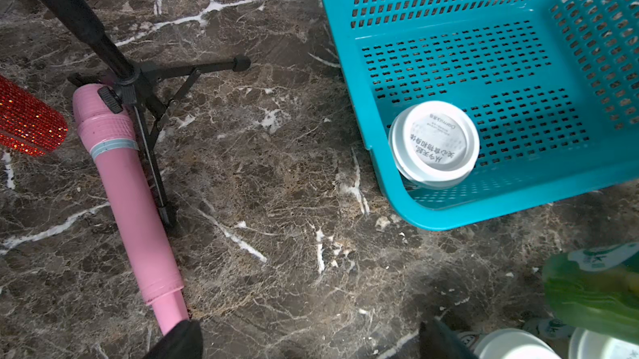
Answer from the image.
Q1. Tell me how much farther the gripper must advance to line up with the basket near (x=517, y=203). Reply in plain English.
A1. Estimated 9.6 centimetres.

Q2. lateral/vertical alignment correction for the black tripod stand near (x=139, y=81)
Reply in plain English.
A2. That's 13.9 centimetres to the left and 5.3 centimetres up.

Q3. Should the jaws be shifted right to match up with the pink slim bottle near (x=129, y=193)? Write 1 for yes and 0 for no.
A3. 0

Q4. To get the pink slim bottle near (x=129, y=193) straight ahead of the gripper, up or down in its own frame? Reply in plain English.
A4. For pointing at the pink slim bottle near (x=129, y=193), the required vertical shift in the tool frame is down.

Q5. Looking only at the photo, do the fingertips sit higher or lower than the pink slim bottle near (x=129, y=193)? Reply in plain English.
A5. In the photo, the fingertips appear lower than the pink slim bottle near (x=129, y=193).

